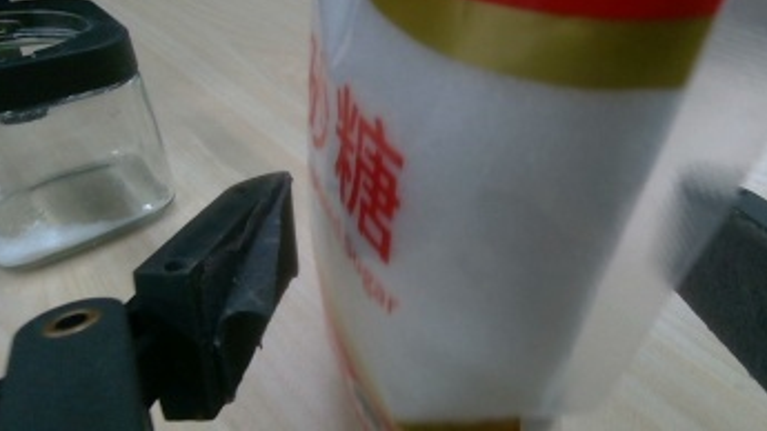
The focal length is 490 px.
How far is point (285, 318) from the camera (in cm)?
17.9
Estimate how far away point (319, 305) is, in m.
0.18
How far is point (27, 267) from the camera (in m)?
0.19
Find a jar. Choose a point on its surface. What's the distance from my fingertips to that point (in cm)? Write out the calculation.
Where the fingertips would meet: at (473, 192), depth ≈ 11.2 cm
Jar: at (61, 154), depth ≈ 18.1 cm
Ahead = object depth − fingertip depth = 18.1 − 11.2 = 6.9 cm
Right of the fingertips ≈ -15.0 cm
Down from the fingertips ≈ -1.0 cm
Straight-line distance = √(ahead² + right² + down²) = √(6.9² + (-15.0)² + (-1.0)²) = 16.5 cm
